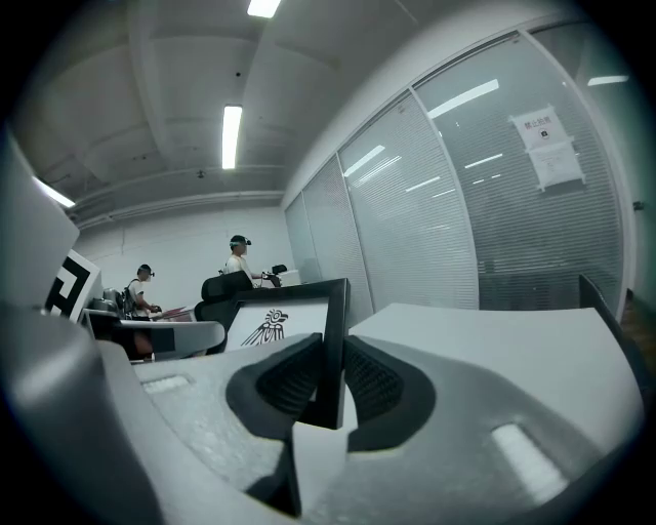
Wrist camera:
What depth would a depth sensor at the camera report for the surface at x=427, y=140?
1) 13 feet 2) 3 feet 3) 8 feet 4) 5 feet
2
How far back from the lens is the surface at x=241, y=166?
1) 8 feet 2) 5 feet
1
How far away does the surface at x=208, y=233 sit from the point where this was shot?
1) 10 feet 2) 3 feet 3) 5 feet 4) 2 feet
1
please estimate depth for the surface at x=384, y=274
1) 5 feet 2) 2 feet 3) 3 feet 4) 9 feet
1
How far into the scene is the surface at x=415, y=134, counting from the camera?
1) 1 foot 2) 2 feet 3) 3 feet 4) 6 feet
3
